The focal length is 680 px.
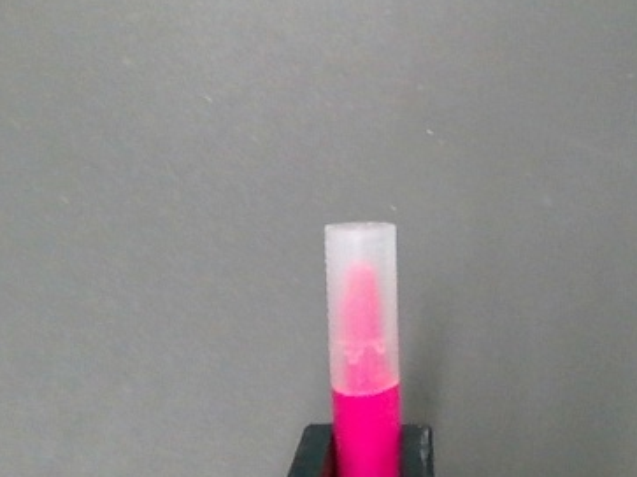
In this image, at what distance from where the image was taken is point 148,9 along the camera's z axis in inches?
14.50

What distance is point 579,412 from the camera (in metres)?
0.304

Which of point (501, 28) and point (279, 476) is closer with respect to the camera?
point (279, 476)

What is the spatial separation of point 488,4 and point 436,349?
0.711 feet

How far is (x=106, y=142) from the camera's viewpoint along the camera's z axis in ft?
1.100

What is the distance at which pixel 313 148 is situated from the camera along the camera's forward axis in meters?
0.346

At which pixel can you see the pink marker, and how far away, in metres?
(364, 409), 0.147 metres

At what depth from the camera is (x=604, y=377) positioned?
0.312 meters

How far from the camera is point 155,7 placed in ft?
1.212

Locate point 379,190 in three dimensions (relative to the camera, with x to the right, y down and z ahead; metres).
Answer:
(0.031, -0.024, 0.340)

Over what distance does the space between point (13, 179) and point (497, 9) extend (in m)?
0.276

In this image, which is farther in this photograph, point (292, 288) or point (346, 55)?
point (346, 55)

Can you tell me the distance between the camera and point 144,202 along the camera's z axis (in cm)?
32.5

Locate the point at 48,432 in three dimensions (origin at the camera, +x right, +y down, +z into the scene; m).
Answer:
(-0.105, 0.076, 0.282)

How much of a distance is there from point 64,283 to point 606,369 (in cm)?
25.1

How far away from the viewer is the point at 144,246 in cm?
31.7

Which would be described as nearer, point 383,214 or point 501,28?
point 383,214

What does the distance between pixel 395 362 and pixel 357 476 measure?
0.086 feet
